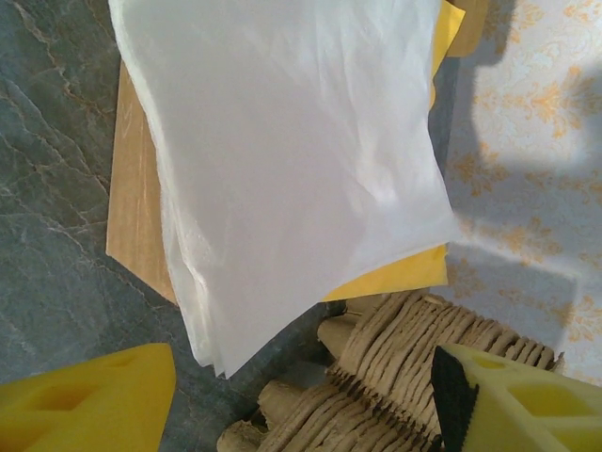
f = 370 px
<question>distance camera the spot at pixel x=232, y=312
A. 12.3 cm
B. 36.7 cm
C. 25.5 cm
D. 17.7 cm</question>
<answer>A</answer>
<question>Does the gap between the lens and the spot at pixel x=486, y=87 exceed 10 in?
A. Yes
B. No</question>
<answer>A</answer>
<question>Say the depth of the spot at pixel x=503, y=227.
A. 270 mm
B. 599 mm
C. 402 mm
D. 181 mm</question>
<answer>C</answer>
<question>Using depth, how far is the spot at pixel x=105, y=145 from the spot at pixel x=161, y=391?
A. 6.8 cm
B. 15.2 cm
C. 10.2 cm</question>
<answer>C</answer>
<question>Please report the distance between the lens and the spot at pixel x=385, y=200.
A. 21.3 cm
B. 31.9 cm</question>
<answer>A</answer>
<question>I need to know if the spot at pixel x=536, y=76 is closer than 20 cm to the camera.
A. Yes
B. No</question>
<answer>B</answer>
